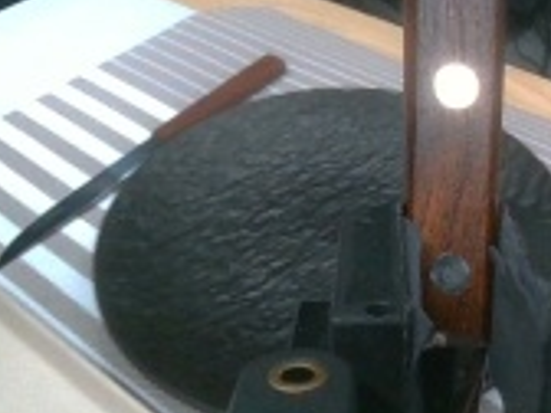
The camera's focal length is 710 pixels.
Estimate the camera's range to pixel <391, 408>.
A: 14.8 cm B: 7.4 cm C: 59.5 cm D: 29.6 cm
B
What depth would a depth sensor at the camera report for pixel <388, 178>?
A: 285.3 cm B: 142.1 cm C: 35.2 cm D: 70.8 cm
C
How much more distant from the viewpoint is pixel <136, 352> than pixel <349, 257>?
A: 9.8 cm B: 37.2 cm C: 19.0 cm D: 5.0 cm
C
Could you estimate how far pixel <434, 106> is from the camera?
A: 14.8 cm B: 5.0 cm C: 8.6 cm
C
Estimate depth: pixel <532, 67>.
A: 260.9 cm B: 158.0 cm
B
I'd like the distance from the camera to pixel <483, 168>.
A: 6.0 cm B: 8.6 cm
B
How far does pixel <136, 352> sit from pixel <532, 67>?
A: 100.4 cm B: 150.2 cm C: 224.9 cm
B
